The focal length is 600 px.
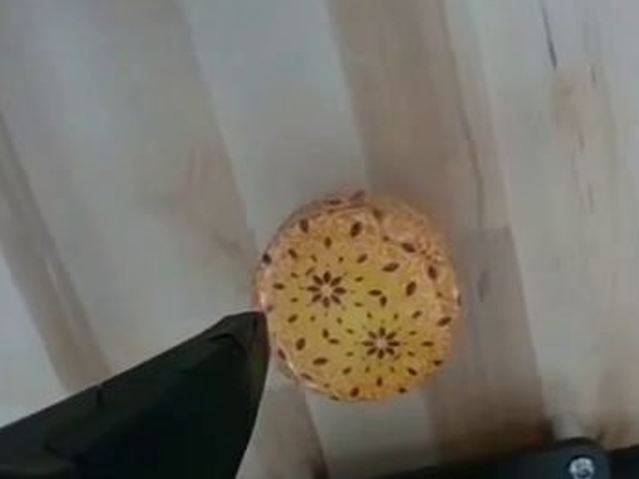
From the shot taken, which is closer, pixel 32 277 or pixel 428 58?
pixel 428 58

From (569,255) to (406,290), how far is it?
0.073m

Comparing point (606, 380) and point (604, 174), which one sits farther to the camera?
point (606, 380)

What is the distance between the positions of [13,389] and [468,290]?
0.178 metres

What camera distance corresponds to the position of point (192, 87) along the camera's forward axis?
204 millimetres

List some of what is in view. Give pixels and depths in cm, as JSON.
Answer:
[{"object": "orange holder", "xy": [360, 295], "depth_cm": 17.3}]

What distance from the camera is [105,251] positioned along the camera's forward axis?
22.6 cm

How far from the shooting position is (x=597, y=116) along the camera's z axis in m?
0.188

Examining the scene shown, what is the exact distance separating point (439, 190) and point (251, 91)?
71 millimetres

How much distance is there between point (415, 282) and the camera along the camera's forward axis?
0.170 m

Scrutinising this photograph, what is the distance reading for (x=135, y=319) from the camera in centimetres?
23.4

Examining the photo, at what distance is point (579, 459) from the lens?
7.80 inches

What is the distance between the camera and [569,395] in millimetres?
221

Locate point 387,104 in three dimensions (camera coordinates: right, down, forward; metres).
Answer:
(0.023, -0.045, 0.197)

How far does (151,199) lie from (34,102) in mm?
47

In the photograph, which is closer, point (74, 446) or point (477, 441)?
point (74, 446)

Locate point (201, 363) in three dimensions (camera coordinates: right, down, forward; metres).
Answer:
(-0.016, 0.017, 0.086)

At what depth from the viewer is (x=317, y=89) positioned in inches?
7.82
